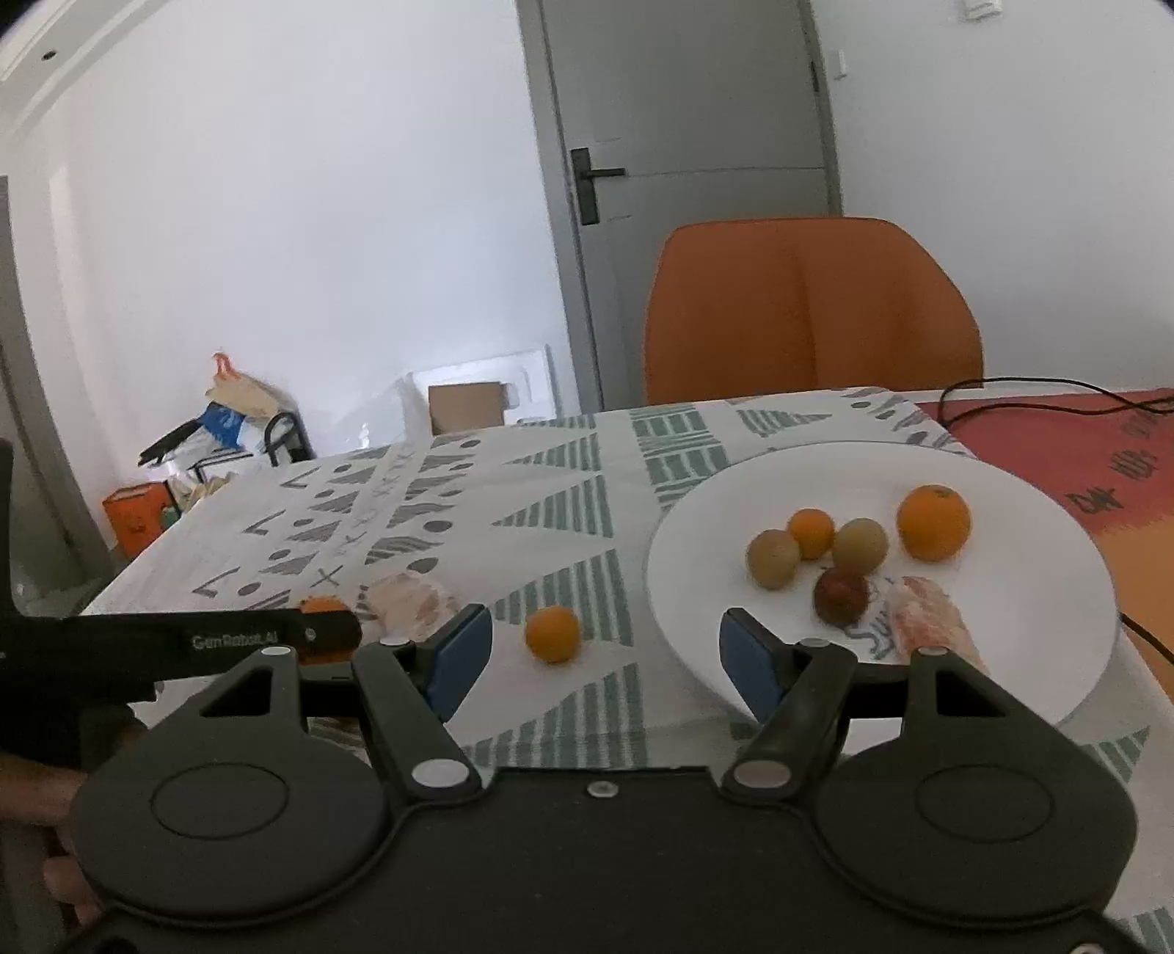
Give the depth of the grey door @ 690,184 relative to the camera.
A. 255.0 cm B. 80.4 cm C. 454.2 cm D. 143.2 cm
D
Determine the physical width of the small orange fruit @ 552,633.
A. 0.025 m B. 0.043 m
A
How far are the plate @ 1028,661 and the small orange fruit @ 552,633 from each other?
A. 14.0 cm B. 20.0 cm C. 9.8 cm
B
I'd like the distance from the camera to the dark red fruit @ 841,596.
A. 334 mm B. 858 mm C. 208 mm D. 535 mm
C
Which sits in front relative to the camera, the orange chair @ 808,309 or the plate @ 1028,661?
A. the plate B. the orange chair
A
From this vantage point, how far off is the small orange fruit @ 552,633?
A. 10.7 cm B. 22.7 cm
B
